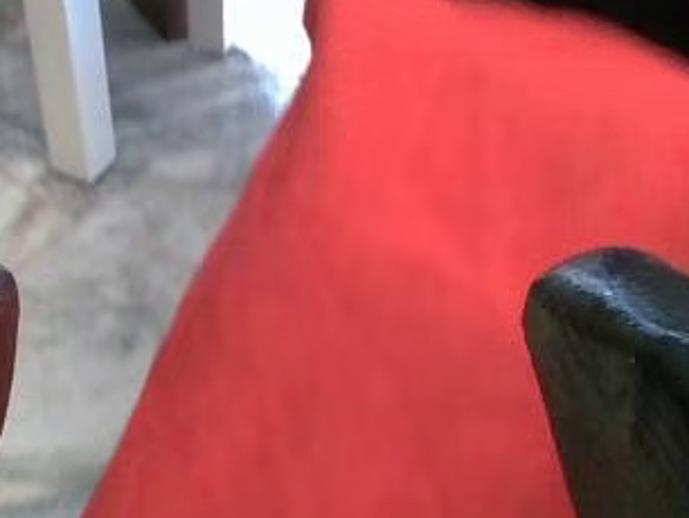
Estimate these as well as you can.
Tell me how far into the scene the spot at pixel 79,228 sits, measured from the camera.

Maybe 86.5 cm.

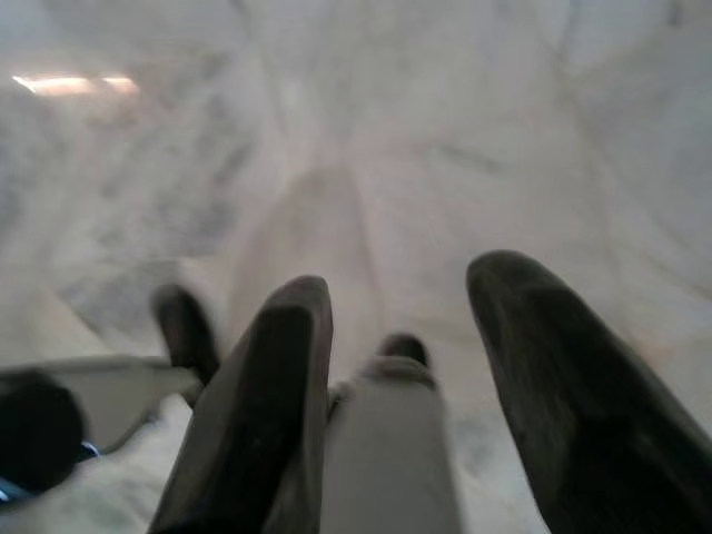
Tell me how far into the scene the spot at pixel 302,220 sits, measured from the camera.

Maybe 65.4 cm.

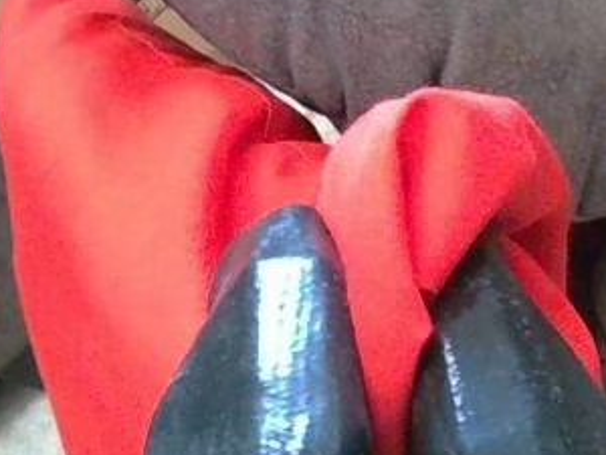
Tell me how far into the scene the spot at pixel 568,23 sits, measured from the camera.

Maybe 16.7 cm.

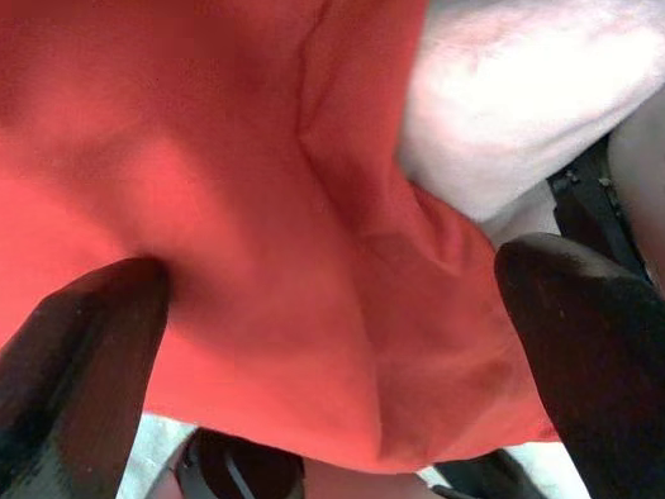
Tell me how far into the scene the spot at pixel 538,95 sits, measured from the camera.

Maybe 13.5 cm.

